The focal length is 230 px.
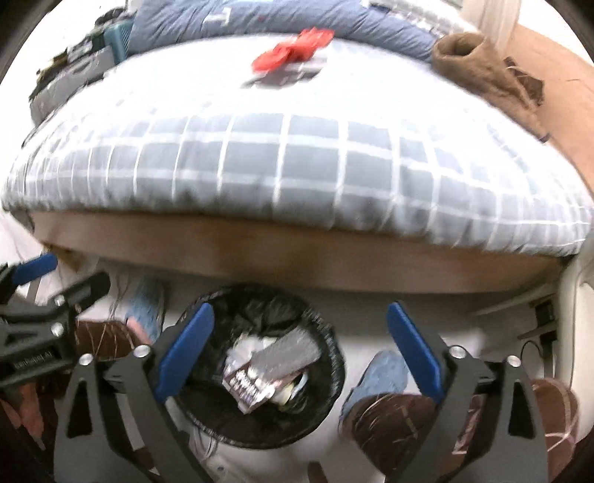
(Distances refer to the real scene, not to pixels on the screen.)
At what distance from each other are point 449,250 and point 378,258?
101 mm

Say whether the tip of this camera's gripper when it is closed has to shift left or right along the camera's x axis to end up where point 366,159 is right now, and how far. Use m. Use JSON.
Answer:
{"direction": "right", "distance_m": 0.052}

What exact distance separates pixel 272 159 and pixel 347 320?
526 mm

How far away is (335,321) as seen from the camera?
0.593 m

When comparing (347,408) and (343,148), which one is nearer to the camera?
(343,148)

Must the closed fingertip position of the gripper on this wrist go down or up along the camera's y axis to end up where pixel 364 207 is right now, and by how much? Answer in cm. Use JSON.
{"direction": "up", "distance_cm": 6.6}

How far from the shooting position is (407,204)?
189 millimetres

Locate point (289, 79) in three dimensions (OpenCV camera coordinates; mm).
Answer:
(-16, -211, 242)

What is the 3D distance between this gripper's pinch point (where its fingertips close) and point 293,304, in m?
0.243

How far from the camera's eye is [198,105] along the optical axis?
0.635 feet

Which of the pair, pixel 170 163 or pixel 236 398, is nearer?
pixel 170 163

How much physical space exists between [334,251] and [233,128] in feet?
0.593

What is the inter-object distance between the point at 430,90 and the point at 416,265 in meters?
0.347

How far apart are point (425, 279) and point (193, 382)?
0.454 m

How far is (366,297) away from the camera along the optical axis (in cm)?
62.9

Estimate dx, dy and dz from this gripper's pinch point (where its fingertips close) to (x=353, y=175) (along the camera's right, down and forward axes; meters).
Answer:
(0.040, -0.091, 0.049)

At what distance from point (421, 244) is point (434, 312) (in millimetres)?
501

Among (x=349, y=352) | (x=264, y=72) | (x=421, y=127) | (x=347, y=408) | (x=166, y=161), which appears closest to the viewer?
(x=166, y=161)

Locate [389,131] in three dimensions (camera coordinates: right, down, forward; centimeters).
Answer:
(8.2, -10.4, 18.5)

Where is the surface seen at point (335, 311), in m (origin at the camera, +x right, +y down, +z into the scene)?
(0.090, 0.190, 0.606)

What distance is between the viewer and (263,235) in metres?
0.261

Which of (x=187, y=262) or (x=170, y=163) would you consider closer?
(x=170, y=163)

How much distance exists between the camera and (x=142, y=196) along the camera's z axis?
183mm

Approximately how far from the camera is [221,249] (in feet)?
0.967

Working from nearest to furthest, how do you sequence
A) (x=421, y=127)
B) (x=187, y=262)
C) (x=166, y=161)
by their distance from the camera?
(x=166, y=161) < (x=421, y=127) < (x=187, y=262)

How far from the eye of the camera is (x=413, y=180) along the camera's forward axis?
18.3 centimetres

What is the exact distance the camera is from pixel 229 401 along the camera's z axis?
1.208 feet
